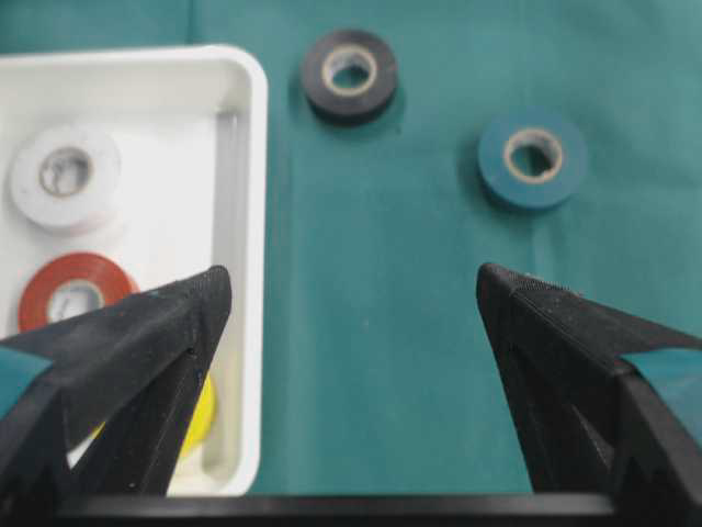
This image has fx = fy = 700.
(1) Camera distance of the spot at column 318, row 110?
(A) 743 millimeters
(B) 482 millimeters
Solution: B
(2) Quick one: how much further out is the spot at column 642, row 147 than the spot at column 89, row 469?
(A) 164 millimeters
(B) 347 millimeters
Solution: B
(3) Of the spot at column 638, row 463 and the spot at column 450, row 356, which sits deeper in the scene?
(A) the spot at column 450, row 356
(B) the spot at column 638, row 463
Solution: A
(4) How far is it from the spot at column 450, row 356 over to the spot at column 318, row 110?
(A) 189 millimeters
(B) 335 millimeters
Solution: A
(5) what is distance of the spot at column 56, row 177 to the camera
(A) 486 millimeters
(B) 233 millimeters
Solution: A
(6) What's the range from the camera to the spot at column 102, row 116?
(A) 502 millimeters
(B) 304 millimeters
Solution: A
